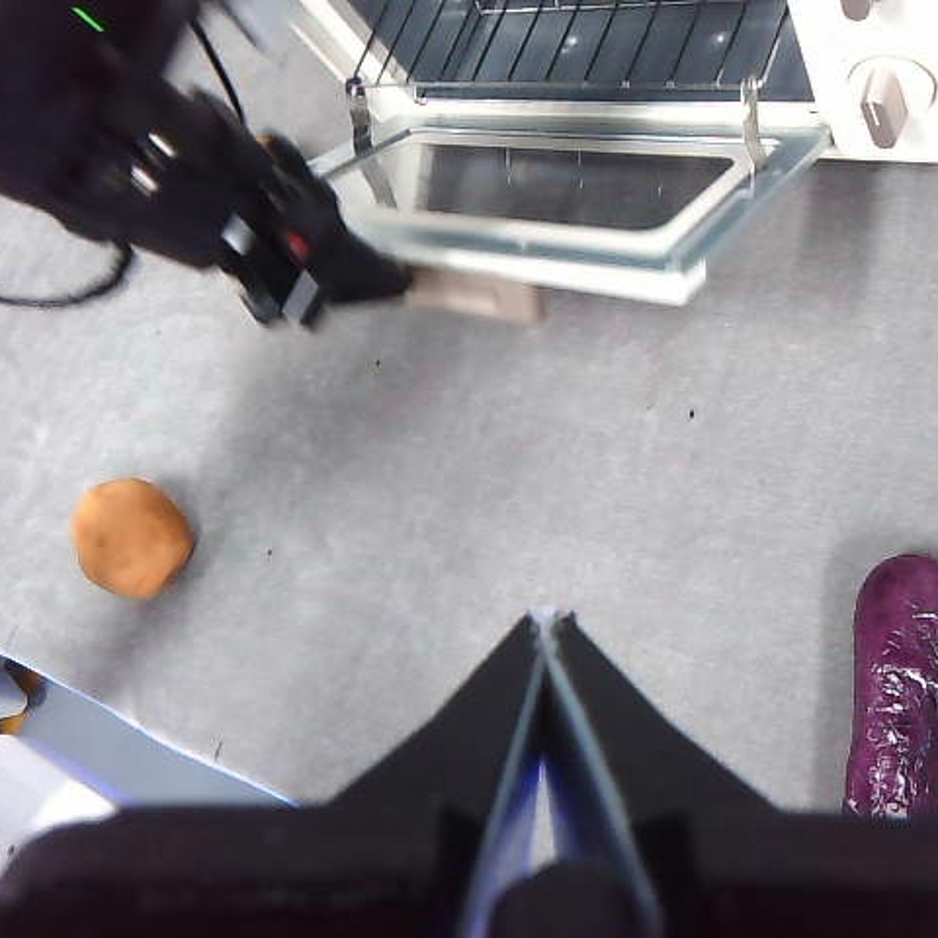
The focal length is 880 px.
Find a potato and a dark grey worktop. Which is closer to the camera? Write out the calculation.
Potato: at (133, 538), depth ≈ 53.7 cm
Dark grey worktop: at (557, 471), depth ≈ 48.3 cm
Compare the depths: 48.3 < 53.7
Closer: dark grey worktop
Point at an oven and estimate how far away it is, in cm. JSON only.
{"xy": [890, 67], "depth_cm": 36.6}
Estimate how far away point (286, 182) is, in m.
0.392
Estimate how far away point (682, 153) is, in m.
0.482
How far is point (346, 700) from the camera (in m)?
0.491
